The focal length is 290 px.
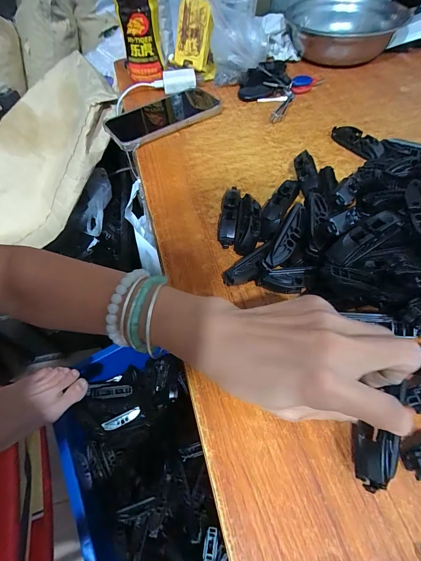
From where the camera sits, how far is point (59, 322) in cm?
24.6

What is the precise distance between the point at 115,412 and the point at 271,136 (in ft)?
1.78

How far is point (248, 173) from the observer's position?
1.183 feet

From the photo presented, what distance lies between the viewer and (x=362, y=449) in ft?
0.57

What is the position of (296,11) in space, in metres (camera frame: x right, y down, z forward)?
(0.160, -0.503, 0.547)

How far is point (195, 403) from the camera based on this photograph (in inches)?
8.37

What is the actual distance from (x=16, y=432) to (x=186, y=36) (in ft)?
2.15

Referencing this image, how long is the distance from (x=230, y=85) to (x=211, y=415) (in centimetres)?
51.4

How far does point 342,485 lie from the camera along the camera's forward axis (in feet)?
0.59

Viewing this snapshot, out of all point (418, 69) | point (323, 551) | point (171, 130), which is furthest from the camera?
point (418, 69)

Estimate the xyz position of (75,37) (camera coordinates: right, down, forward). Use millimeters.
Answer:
(-497, -898, 1059)

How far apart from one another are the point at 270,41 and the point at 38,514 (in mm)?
862

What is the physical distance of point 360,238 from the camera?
22.8 centimetres

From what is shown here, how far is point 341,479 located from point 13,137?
88.4cm

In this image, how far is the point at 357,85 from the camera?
0.47m

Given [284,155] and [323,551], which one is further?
[284,155]

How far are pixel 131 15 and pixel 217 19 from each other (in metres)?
0.13

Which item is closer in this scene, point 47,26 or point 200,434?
point 200,434

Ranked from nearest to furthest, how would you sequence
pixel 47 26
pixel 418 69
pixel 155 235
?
pixel 155 235
pixel 418 69
pixel 47 26

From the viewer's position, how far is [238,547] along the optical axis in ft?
0.55

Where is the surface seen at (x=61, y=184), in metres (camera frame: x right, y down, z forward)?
(-0.340, -0.219, 0.653)

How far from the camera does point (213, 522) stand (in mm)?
452

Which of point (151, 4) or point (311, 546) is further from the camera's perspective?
point (151, 4)
